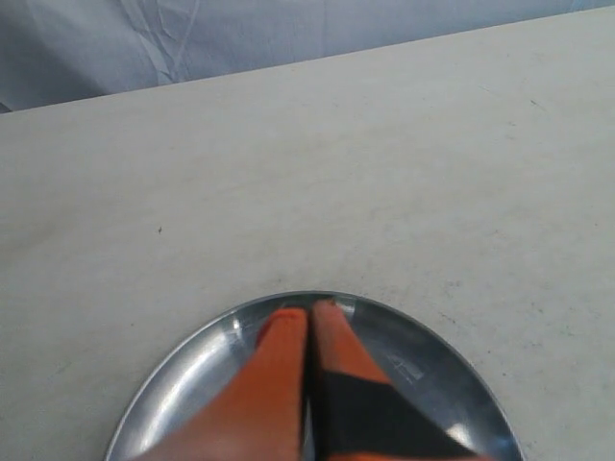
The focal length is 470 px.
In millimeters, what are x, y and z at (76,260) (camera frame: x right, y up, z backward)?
(-187, -42, -388)

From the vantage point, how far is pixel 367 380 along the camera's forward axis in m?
0.08

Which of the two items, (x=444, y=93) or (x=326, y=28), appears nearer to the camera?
(x=444, y=93)

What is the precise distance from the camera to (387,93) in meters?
0.55

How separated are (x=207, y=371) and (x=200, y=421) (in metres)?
0.28

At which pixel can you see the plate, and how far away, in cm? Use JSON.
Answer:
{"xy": [183, 375], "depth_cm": 32.4}

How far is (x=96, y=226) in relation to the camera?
16.19 inches

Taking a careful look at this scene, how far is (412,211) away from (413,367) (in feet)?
0.48

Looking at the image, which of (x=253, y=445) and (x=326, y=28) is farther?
(x=326, y=28)

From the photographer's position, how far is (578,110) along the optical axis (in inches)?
20.68

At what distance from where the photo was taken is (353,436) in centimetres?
6.4

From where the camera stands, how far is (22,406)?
31.4cm

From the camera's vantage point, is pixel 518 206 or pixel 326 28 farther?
pixel 326 28

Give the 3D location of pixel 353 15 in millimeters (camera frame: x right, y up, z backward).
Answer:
(68, 279, -684)

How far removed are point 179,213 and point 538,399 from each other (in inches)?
12.49

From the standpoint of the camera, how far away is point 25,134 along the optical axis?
1.592 feet

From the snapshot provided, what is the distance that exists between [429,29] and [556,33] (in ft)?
0.57

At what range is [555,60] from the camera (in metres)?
0.59
